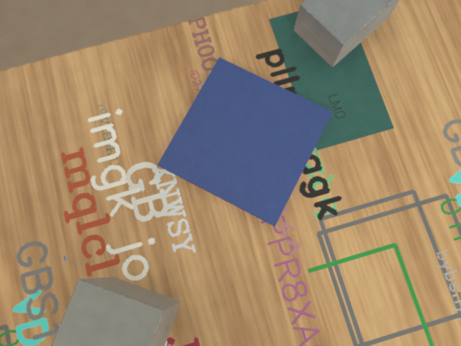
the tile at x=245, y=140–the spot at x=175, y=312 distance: 0.106 m
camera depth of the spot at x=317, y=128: 0.269 m
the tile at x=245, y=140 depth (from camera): 0.268 m
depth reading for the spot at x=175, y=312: 0.243 m
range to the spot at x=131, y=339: 0.190 m
